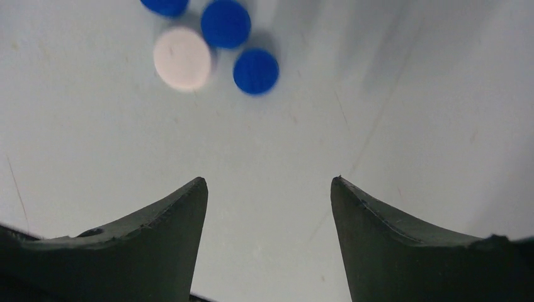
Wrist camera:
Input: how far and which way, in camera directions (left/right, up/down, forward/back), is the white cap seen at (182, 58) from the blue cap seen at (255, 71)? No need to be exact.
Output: left by 5 cm, up by 1 cm, back by 0 cm
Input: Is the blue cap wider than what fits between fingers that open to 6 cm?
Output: no
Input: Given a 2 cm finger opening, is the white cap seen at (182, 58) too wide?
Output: yes
